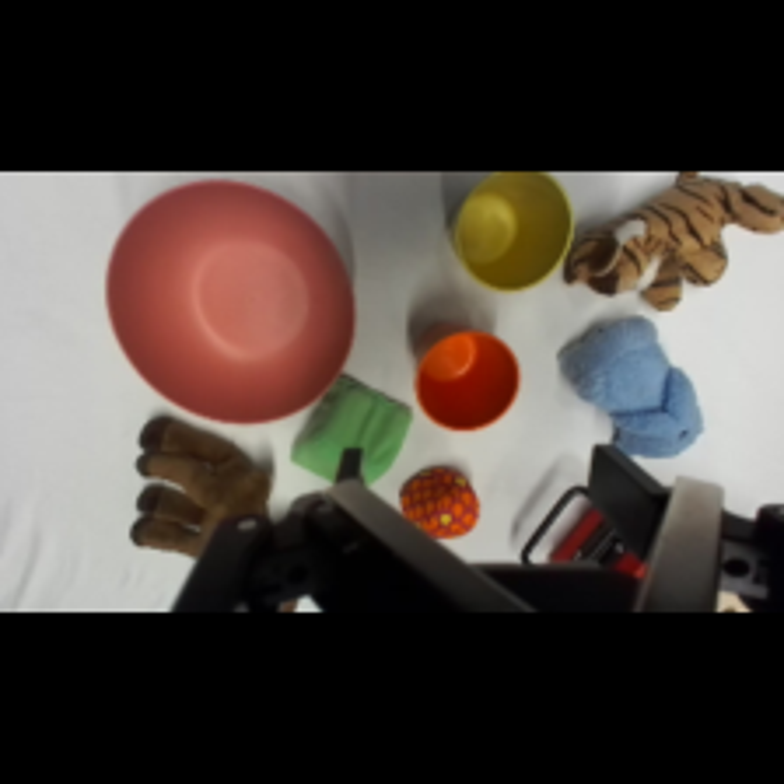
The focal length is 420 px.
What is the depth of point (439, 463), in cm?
43.4
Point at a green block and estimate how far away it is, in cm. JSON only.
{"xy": [351, 432], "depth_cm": 37.2}
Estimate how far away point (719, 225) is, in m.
0.328
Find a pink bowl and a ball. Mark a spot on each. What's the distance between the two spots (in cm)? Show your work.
Pink bowl: at (229, 299), depth ≈ 36.0 cm
Ball: at (439, 502), depth ≈ 39.2 cm
Difference across the image ≈ 25.7 cm
Depth difference = 39.2 - 36.0 = 3.2 cm
Distance = √(difference across the image² + depth difference²) = √(25.7² + 3.2²) = 25.9 cm
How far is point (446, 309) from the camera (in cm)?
37.9
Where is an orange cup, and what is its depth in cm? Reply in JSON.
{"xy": [467, 379], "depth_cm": 38.8}
